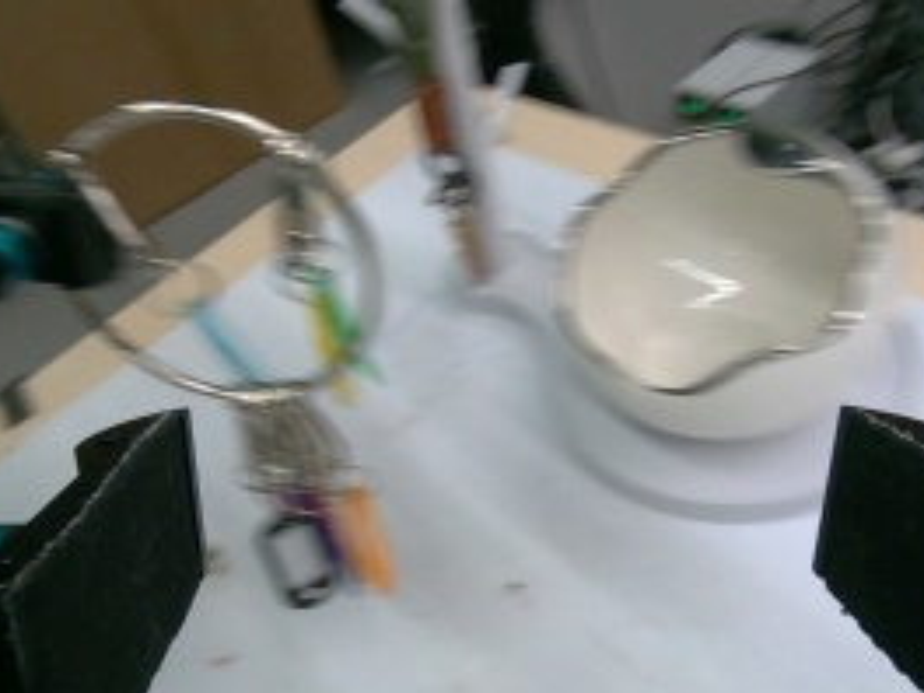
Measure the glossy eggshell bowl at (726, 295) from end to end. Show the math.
Physical span ≈ 12.9 cm
Edges: (558, 281), (894, 281)
Span in pixels = 894 - 558 = 336 px
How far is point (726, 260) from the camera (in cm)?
36.2
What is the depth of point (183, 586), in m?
0.095
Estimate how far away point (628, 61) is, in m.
1.839
